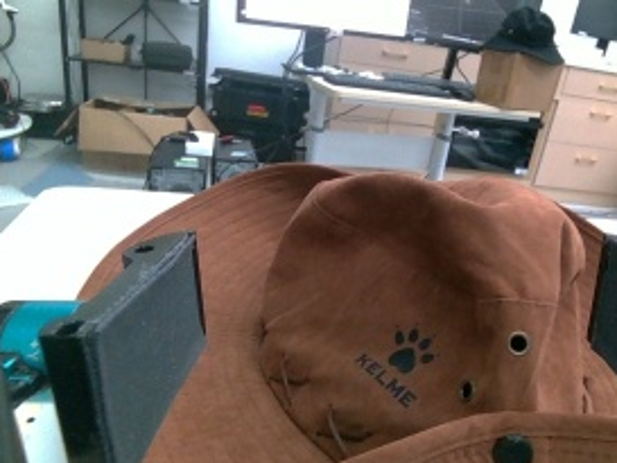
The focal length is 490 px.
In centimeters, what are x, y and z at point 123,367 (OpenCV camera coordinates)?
(-2.6, 1.9, 7.1)

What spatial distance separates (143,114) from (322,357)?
8.366ft

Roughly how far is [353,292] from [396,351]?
0.123 ft

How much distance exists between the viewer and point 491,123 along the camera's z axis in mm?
2955

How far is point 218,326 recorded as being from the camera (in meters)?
0.279

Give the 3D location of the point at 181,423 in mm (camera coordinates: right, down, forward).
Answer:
(-51, 79, 205)

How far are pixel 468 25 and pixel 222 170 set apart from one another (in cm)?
115.7

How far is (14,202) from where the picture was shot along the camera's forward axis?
212.2 cm

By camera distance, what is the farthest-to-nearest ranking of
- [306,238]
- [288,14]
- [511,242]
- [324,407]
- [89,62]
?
1. [89,62]
2. [288,14]
3. [306,238]
4. [324,407]
5. [511,242]

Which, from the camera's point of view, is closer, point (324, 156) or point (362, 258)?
point (362, 258)

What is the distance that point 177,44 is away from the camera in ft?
10.069

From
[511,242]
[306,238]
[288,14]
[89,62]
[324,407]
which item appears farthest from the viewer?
[89,62]

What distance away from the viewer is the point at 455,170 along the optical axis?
3050 millimetres

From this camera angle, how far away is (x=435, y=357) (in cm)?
19.1

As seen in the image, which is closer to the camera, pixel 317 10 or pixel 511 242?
pixel 511 242

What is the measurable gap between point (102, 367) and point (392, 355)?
153 millimetres

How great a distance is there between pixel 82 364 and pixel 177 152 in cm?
168.8

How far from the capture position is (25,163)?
100.91 inches

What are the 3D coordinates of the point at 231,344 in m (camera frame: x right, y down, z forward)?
(-0.041, 0.061, 0.269)

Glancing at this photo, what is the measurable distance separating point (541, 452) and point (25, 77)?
355.8cm

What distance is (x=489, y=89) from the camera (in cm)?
170.0

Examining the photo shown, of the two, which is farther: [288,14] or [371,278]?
[288,14]

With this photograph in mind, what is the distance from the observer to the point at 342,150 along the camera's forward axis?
6.649ft
